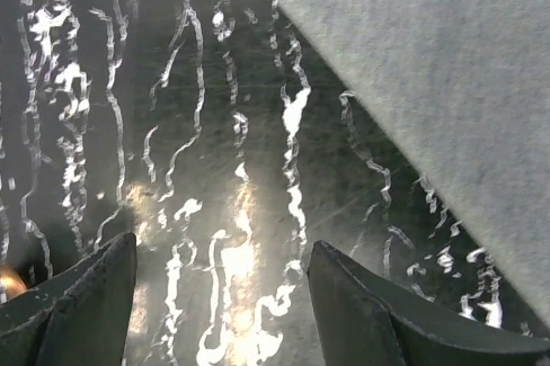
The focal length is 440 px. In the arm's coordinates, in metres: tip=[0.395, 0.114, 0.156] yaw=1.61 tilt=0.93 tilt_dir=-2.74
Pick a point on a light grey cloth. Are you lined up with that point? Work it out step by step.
Light grey cloth: pixel (442, 16)
Where the gripper would land if lowered vertically: (319, 215)
Gap right in the picture ≈ 0.071 m
Gap up in the picture ≈ 0.112 m
Picture right, in the arm's axes = (cos(yaw), sin(yaw)) = (cos(1.61), sin(1.61)) = (-0.039, 0.999)
Picture up, in the arm's axes = (-sin(yaw), cos(yaw)) = (-0.999, -0.039)
Move = gap right · picture right + gap up · picture up = 0.071 · (-0.039, 0.999) + 0.112 · (-0.999, -0.039) = (-0.115, 0.067) m
Goal = tip + move = (0.395, 0.114) + (-0.115, 0.067) = (0.280, 0.181) m
Distance to move = √((-0.115)² + 0.067²) = 0.133 m
Lined up (within 0.02 m)? 0.133 ≥ 0.02, so no
